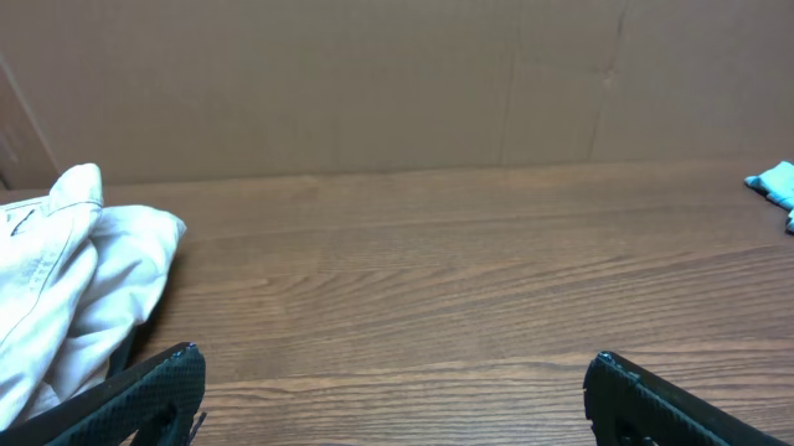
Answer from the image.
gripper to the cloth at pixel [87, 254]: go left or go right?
left
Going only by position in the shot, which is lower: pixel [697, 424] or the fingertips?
pixel [697, 424]
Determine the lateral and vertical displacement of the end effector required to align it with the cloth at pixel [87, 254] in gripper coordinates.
22.7 cm left / 7.6 cm down
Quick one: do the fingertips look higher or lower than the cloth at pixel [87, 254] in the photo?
lower
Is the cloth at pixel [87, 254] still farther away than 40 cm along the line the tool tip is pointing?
no
